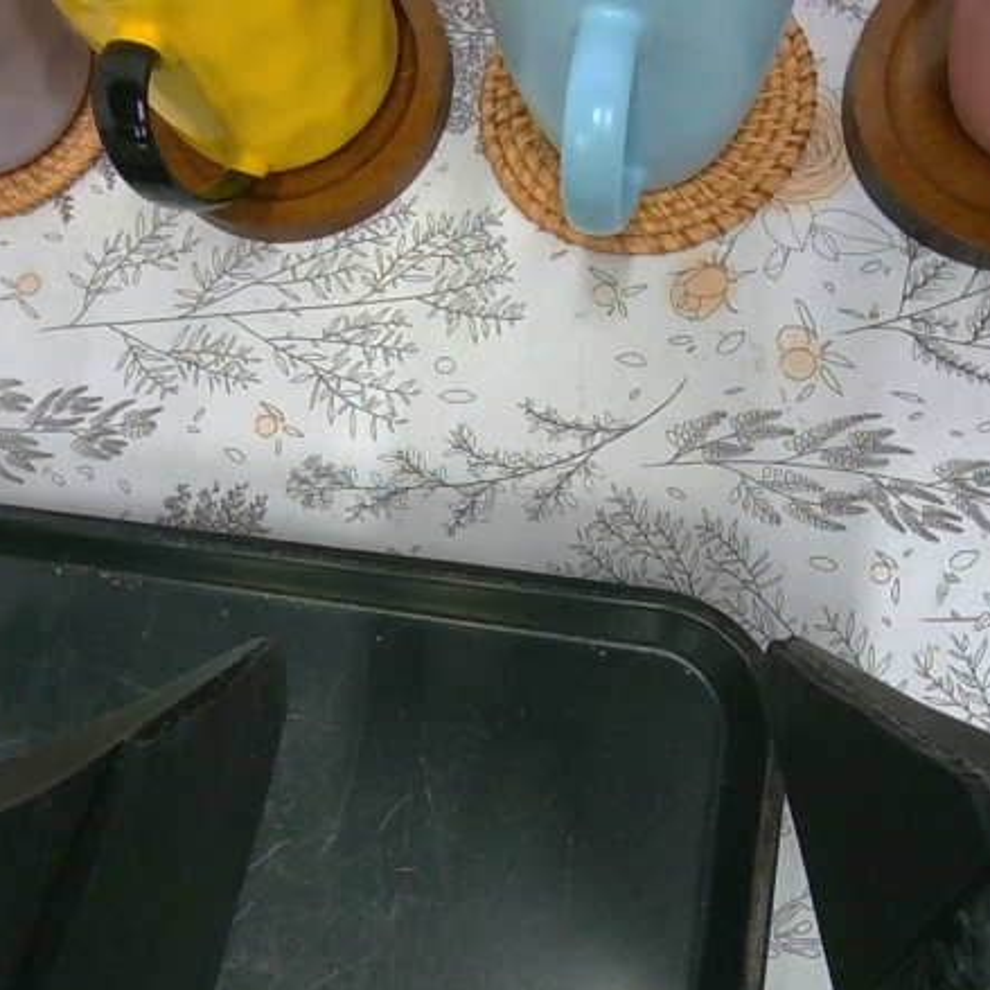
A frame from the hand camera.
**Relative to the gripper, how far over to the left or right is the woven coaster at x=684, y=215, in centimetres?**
4.8 to the right

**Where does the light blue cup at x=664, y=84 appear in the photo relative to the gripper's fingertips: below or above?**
above

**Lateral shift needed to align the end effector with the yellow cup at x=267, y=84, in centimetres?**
7.3 to the left

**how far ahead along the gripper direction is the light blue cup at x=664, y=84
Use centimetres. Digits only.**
13.2

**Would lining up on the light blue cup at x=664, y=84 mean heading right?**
yes

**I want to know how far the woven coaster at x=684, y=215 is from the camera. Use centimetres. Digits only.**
27.3

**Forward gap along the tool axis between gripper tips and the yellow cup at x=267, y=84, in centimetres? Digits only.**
17.4

